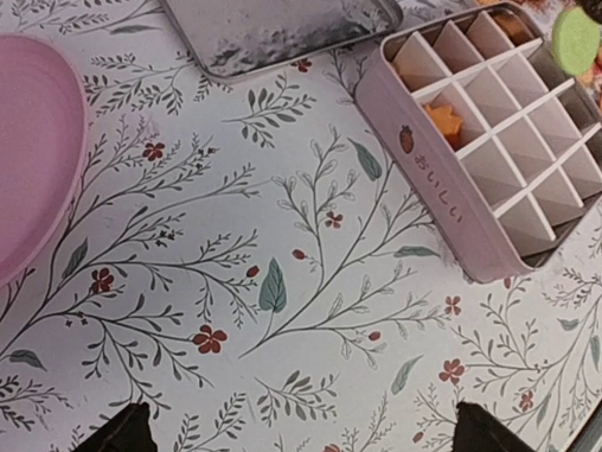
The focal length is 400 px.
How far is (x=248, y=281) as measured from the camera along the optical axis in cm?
24.4

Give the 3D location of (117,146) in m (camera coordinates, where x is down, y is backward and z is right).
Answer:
(-0.053, -0.248, -0.123)

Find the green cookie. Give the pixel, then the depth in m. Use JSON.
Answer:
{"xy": [574, 39], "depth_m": 0.188}

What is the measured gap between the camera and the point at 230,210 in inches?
9.94

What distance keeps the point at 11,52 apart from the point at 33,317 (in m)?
0.19

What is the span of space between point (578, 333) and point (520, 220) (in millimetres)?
132

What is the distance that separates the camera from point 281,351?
0.778 feet

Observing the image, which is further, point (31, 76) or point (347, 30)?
point (347, 30)

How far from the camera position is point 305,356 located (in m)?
0.24

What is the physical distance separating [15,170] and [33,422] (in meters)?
0.17

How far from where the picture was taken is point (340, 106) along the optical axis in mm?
286

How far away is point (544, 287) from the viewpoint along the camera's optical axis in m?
0.28

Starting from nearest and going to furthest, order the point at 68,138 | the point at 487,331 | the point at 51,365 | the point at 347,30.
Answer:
the point at 51,365
the point at 68,138
the point at 487,331
the point at 347,30

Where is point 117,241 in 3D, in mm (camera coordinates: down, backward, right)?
(10, -234, -114)

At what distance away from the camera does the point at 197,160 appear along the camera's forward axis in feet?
0.84

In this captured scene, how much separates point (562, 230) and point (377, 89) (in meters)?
0.17

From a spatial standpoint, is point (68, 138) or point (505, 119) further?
point (505, 119)

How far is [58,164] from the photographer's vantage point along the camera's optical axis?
0.757 feet

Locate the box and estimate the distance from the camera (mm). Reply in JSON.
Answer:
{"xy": [437, 198], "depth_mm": 256}

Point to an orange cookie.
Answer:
(444, 121)
